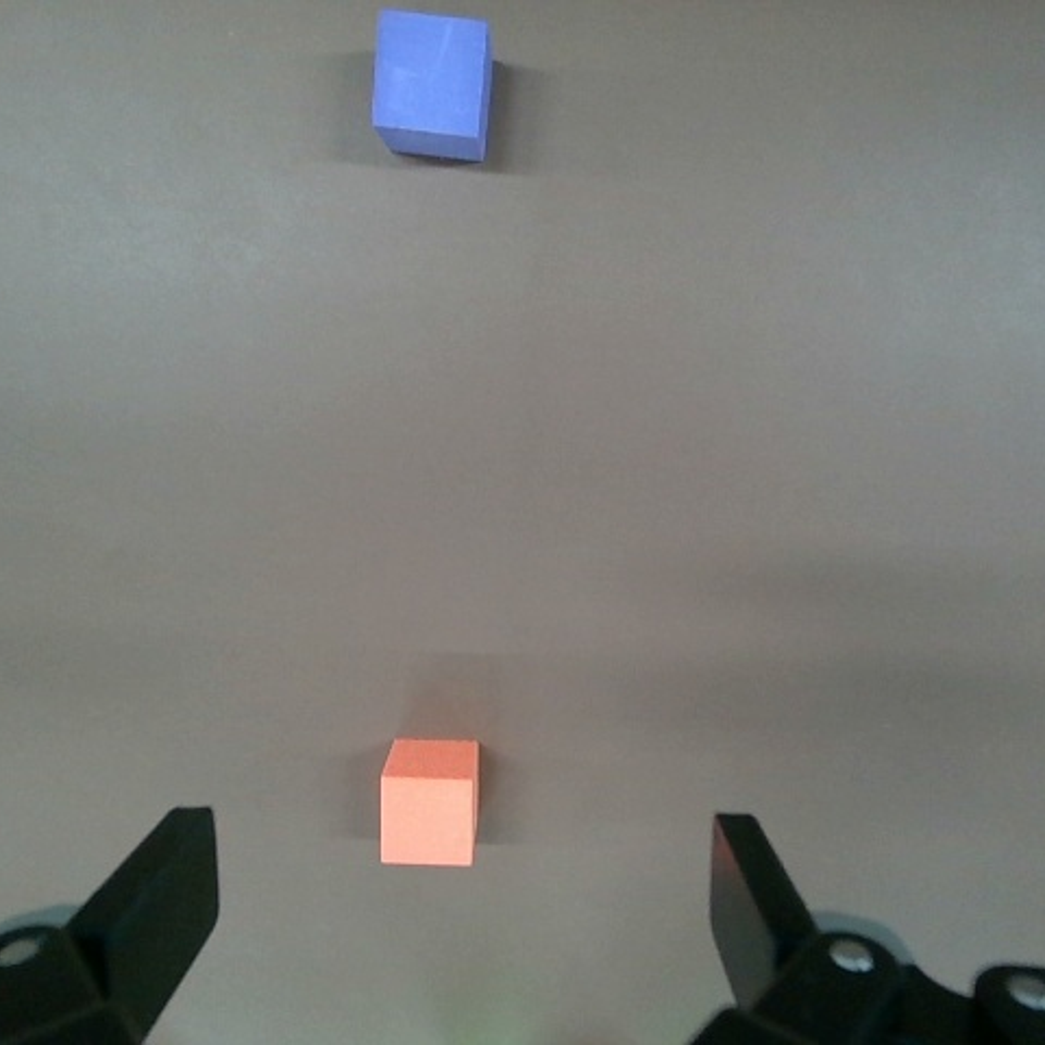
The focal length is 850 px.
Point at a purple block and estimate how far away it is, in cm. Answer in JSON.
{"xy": [427, 83], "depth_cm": 46.0}
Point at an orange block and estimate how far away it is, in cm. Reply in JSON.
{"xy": [427, 800], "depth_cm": 54.2}
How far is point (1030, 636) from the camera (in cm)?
58.1
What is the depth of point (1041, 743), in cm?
59.6
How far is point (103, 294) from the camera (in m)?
0.535
